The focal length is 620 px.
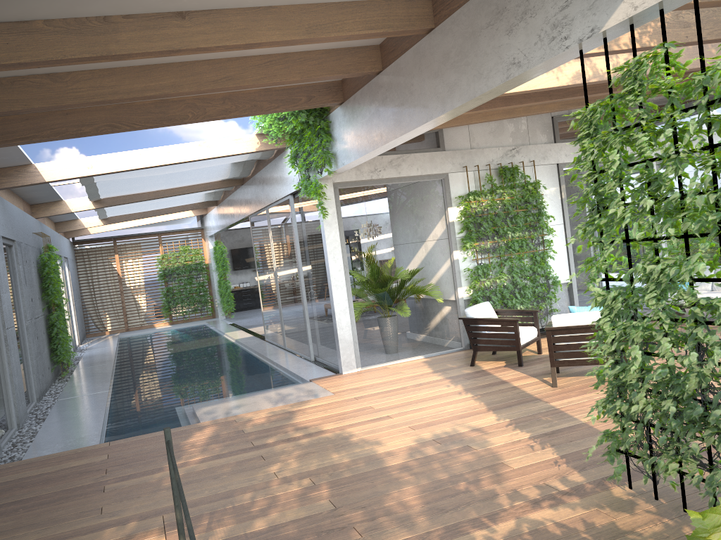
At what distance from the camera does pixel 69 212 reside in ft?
40.9

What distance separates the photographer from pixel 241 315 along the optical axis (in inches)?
828

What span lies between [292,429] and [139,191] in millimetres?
7705

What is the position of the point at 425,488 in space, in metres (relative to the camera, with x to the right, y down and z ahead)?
(0.45, 1.51, 4.30)

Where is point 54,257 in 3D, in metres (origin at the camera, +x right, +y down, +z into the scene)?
(-5.54, -0.22, 11.31)

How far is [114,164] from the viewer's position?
8.85 m

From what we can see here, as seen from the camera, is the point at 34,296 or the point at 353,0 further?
the point at 34,296

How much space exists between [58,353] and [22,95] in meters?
7.25

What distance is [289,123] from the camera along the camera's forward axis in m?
8.02

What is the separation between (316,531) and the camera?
384cm

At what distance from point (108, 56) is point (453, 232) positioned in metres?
5.97

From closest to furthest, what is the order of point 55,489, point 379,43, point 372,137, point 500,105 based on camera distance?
point 55,489 < point 379,43 < point 372,137 < point 500,105

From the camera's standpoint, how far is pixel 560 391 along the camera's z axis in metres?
6.33

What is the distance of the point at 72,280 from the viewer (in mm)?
17758

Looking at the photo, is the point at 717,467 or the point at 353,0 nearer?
the point at 717,467

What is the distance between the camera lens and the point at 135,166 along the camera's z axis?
895 centimetres

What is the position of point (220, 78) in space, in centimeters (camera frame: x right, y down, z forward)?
(-126, -173, 562)

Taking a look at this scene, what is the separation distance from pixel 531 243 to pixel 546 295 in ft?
2.77

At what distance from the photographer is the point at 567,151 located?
32.8 feet

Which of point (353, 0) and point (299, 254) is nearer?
point (353, 0)

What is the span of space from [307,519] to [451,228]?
5.94 m

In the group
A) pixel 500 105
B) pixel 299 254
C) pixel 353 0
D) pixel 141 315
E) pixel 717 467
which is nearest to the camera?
pixel 717 467

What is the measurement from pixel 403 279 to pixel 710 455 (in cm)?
599
